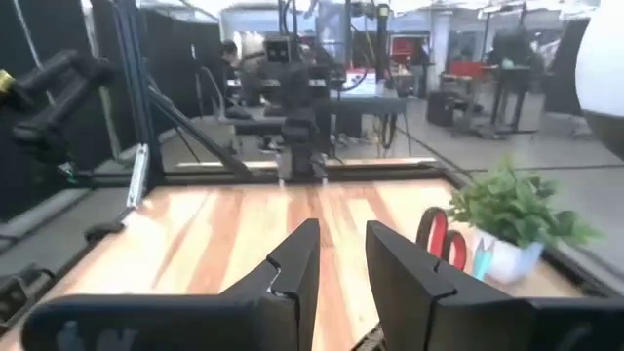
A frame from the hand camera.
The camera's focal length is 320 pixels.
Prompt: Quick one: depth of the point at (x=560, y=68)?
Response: 4.138 m

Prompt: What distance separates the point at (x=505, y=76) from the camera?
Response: 4.223 m

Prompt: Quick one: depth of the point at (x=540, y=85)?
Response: 4.230 m

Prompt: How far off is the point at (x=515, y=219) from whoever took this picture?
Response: 0.383 m

